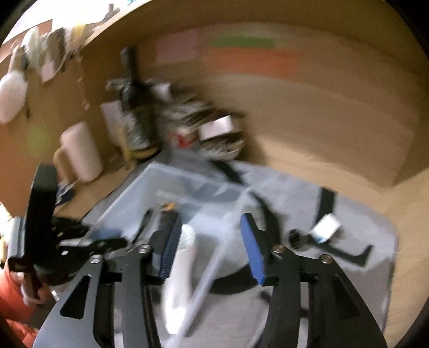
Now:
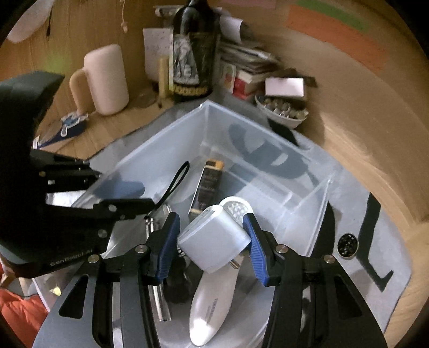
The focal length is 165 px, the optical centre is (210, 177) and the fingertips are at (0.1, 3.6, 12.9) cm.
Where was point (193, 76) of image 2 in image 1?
[144, 141]
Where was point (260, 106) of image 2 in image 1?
[201, 150]
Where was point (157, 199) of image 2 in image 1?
[133, 237]
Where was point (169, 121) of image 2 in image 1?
[130, 182]
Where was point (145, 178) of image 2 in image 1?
[121, 224]
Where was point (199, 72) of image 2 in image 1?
[148, 137]
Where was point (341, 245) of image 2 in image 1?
[292, 240]
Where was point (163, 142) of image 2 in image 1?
[129, 197]
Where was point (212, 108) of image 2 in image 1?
[155, 168]
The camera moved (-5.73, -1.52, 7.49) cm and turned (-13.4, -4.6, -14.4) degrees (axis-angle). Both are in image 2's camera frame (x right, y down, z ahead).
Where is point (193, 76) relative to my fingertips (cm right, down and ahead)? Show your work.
Same point in image 1: (144, 141)
Lens distortion: too large to triangulate
Estimated depth ≈ 23.0 cm
Right of the camera ≈ -2.8 cm
Down from the camera ≈ -16.4 cm
Offset = (right, down, depth) − fingertips = (-2.8, -16.4, 23.0) − (0.1, 3.6, 12.9) = (-2.9, -20.0, 10.1) cm
Is that point where the fingertips would close? no
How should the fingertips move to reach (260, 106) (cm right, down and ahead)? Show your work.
Same point in image 1: (201, 150)
Lens distortion: too large to triangulate
Estimated depth ≈ 26.8 cm
Right of the camera ≈ 9.1 cm
Down from the camera ≈ -12.8 cm
Offset = (right, down, depth) − fingertips = (9.1, -12.8, 26.8) − (0.1, 3.6, 12.9) = (9.0, -16.4, 13.9) cm
Is that point where the fingertips would close? no
